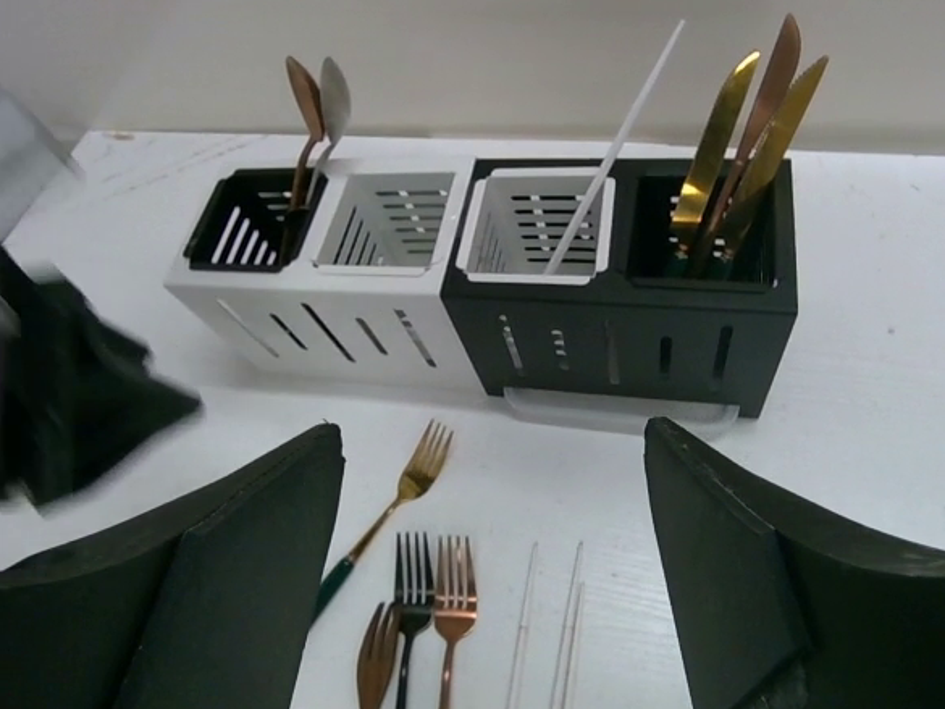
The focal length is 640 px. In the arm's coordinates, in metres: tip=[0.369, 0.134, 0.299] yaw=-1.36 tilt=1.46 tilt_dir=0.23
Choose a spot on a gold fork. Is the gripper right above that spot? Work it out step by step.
Gold fork: at (456, 580)
Where the gripper would land: (590, 638)
Gap right in the picture ≈ -0.081 m
Gap up in the picture ≈ 0.035 m
Picture right, in the arm's axes = (cos(yaw), sin(yaw)) = (cos(-1.36), sin(-1.36)) = (0.209, -0.978)
Picture up, in the arm's axes = (-sin(yaw), cos(yaw)) = (0.978, 0.209)
Move = gap right · picture right + gap up · picture up = -0.081 · (0.209, -0.978) + 0.035 · (0.978, 0.209) = (0.017, 0.087) m
Goal = tip + move = (0.369, 0.134) + (0.017, 0.087) = (0.386, 0.221) m
Distance to move = √(0.017² + 0.087²) = 0.089 m
Lined up (within 0.02 m)? 0.089 ≥ 0.02, so no
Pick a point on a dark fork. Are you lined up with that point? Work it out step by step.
Dark fork: at (412, 580)
Where the gripper would land: (590, 638)
Gap right in the picture ≈ -0.109 m
Gap up in the picture ≈ 0.037 m
Picture right, in the arm's axes = (cos(yaw), sin(yaw)) = (cos(-1.36), sin(-1.36)) = (0.209, -0.978)
Picture up, in the arm's axes = (-sin(yaw), cos(yaw)) = (0.978, 0.209)
Move = gap right · picture right + gap up · picture up = -0.109 · (0.209, -0.978) + 0.037 · (0.978, 0.209) = (0.013, 0.114) m
Goal = tip + move = (0.369, 0.134) + (0.013, 0.114) = (0.382, 0.248) m
Distance to move = √(0.013² + 0.114²) = 0.115 m
Lined up (within 0.02 m)? 0.115 ≥ 0.02, so no
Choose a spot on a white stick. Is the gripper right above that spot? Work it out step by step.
White stick: at (661, 63)
Where the gripper would land: (590, 638)
Gap right in the picture ≈ 0.072 m
Gap up in the picture ≈ 0.249 m
Picture right, in the arm's axes = (cos(yaw), sin(yaw)) = (cos(-1.36), sin(-1.36)) = (0.209, -0.978)
Picture up, in the arm's axes = (-sin(yaw), cos(yaw)) = (0.978, 0.209)
Move = gap right · picture right + gap up · picture up = 0.072 · (0.209, -0.978) + 0.249 · (0.978, 0.209) = (0.259, -0.018) m
Goal = tip + move = (0.369, 0.134) + (0.259, -0.018) = (0.628, 0.116) m
Distance to move = √(0.259² + (-0.018)²) = 0.260 m
Lined up (within 0.02 m)? 0.260 ≥ 0.02, so no
